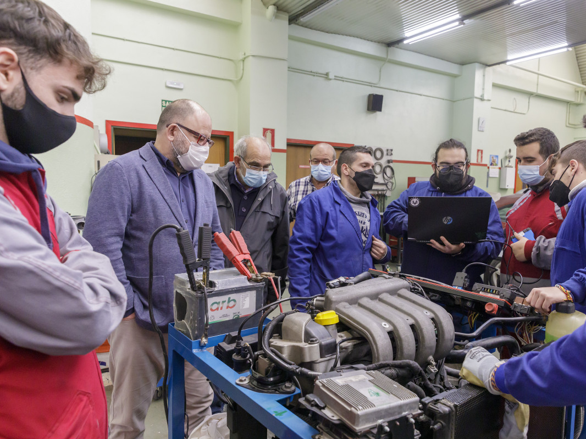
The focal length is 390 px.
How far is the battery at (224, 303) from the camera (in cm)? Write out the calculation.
Edge pixels: (173, 301), (264, 301)
Physical size ~ 27.2 cm
Size in pixels = 264 - 173 = 91 px
Depth = focal length * physical size / size in pixels = 390 * 27.2 / 91 = 116.6 cm
